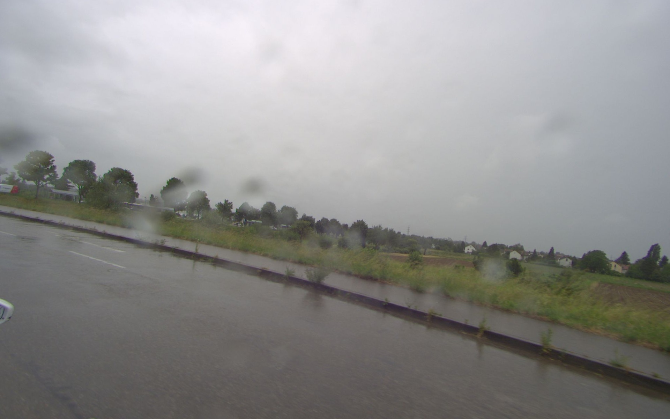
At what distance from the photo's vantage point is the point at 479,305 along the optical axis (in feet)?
27.1

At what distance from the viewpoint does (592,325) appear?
7059 mm

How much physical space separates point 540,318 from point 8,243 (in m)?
13.5

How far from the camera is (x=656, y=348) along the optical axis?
6131 millimetres

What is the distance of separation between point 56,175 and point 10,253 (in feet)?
270

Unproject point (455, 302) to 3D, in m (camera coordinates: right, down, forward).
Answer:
(2.96, 1.99, 8.57)

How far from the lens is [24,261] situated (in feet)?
23.4

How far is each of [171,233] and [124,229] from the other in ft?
7.88

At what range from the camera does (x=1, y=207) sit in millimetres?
20313

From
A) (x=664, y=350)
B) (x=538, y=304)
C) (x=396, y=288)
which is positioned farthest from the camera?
(x=396, y=288)

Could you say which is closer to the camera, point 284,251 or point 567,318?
point 567,318

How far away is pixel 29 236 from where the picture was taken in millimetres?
11297

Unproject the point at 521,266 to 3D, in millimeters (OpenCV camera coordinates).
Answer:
(41582, 10343, 77375)

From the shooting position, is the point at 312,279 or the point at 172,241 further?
the point at 172,241

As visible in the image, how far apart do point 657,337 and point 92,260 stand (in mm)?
12384

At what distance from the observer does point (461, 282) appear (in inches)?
398

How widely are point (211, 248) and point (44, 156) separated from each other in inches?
3126

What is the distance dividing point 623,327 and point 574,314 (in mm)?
847

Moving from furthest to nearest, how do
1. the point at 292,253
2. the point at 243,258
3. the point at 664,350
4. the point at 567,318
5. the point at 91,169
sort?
the point at 91,169, the point at 292,253, the point at 243,258, the point at 567,318, the point at 664,350

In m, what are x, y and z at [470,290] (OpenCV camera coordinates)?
(3.78, 1.94, 9.71)

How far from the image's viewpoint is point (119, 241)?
43.2 ft

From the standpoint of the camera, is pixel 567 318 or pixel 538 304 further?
pixel 538 304

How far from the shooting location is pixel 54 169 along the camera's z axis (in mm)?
71156
